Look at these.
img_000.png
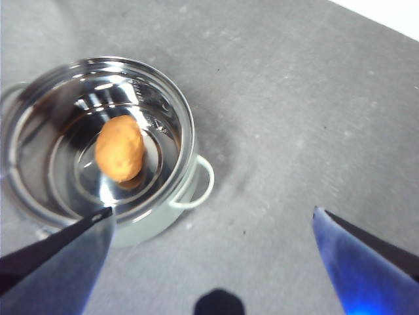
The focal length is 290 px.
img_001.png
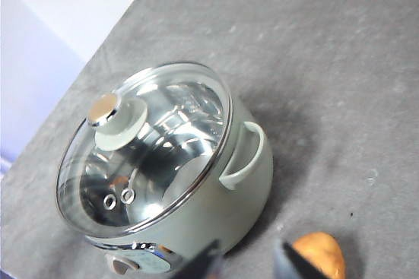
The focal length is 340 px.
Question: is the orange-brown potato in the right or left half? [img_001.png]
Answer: Right

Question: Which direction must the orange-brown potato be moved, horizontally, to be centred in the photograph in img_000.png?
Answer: Right

